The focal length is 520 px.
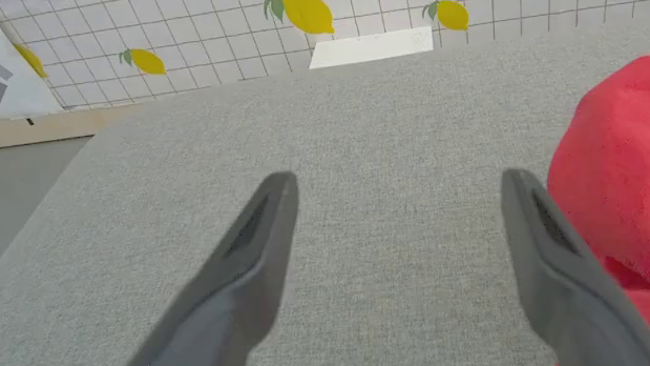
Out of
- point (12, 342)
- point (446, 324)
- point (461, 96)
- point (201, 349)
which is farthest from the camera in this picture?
point (461, 96)

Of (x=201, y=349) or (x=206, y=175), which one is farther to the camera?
(x=206, y=175)

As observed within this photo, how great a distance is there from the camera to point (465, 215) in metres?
0.262

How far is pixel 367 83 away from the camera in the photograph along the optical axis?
0.394m

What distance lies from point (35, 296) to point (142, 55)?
2.577 ft

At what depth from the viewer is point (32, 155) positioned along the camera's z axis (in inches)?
47.38

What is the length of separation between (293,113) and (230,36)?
0.639 metres

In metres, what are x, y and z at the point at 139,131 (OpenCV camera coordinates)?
(-0.155, -0.044, 0.445)

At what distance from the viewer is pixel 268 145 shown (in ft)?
1.187

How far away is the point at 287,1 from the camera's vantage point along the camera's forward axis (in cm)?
90.3

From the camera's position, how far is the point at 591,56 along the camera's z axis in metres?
0.346

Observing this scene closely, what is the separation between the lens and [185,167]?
0.371 metres

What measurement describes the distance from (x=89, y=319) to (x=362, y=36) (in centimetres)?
75.4

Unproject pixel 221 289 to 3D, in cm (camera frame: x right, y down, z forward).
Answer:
(-1.5, 1.6, 8.0)

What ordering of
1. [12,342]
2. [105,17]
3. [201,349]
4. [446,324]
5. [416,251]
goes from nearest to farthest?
[201,349], [446,324], [416,251], [12,342], [105,17]

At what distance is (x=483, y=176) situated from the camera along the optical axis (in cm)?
27.9

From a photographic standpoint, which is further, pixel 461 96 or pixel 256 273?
pixel 461 96

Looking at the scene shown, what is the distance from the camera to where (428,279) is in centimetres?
24.1

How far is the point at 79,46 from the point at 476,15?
75.7 centimetres

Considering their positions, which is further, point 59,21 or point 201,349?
point 59,21

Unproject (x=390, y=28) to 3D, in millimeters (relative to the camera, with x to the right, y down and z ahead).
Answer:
(119, -284, 916)

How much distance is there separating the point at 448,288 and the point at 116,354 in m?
0.166
